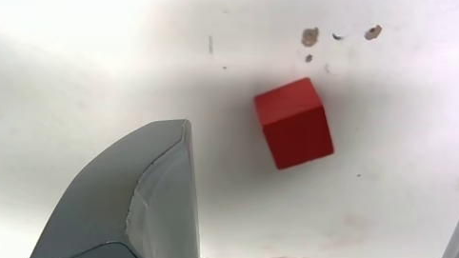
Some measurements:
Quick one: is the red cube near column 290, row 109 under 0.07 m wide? Yes
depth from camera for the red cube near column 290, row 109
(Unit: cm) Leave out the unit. 23.3
